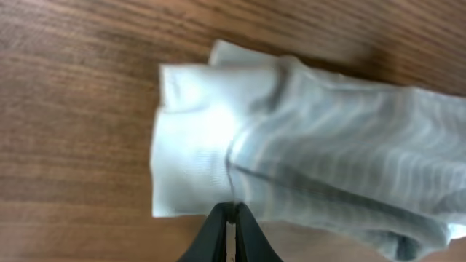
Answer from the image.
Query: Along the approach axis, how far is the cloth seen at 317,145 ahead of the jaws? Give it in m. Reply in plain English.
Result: Along the tool axis, the cloth seen at 317,145 sits beyond the tool tip by 0.03 m.
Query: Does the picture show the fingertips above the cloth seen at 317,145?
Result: No.
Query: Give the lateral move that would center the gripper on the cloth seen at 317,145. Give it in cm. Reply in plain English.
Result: Centering the tool tip on the cloth seen at 317,145 calls for a sideways translation of 4 cm to the right.
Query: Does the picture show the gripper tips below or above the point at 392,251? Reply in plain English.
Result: In the picture, the gripper tips are above the point at 392,251.
